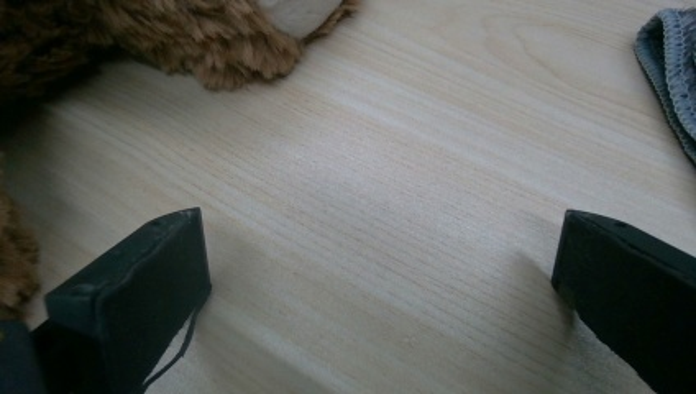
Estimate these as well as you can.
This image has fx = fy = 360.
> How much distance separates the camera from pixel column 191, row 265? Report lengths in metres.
Approximately 0.075 m
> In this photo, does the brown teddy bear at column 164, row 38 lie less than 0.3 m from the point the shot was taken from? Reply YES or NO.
YES
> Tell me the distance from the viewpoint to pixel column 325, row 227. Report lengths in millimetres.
Approximately 104 mm
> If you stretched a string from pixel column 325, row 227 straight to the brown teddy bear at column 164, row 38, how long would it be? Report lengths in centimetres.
Approximately 7.9 cm
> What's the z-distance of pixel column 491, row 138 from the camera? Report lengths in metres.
Approximately 0.118 m
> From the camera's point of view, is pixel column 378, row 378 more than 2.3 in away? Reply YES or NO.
YES
